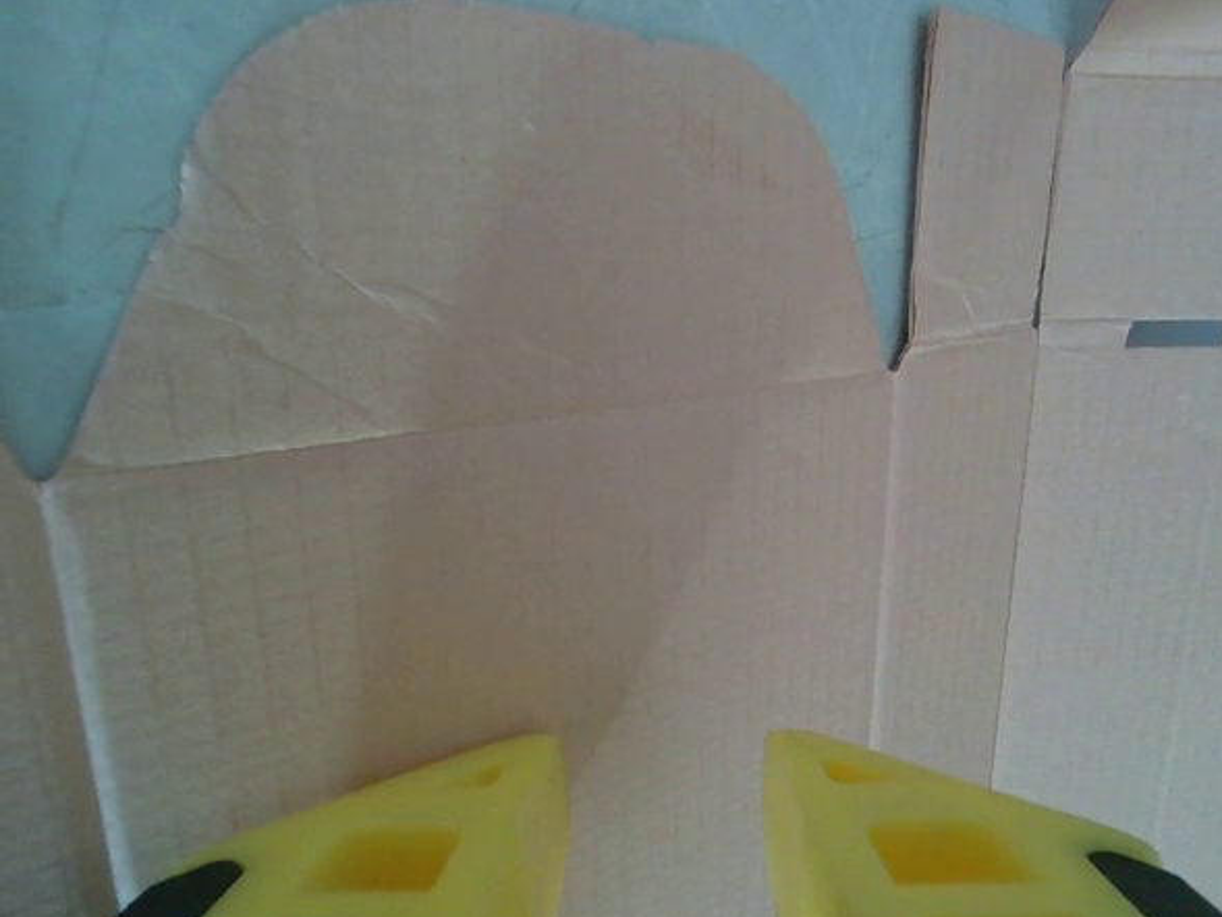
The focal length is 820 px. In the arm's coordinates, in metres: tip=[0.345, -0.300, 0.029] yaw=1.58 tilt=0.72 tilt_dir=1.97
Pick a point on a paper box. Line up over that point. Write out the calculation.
Paper box: at (501, 422)
Going straight down, the gripper lands at: (610, 740)
Error right in the picture ≈ -0.014 m
Error up in the picture ≈ 0.040 m
Picture right, in the arm's axes = (cos(yaw), sin(yaw)) = (cos(1.58), sin(1.58)) = (-0.009, 1.000)
Picture up, in the arm's axes = (-sin(yaw), cos(yaw)) = (-1.000, -0.009)
Move = error right * picture right + error up * picture up = -0.014 * (-0.009, 1.000) + 0.040 * (-1.000, -0.009) = (-0.040, -0.014) m
New position = tip + move = (0.345, -0.300) + (-0.040, -0.014) = (0.305, -0.314) m
Length of the move = sqrt((-0.040)^2 + (-0.014)^2) = 0.042 m
Lined up already (within 0.02 m)? 0.042 >= 0.02, so no
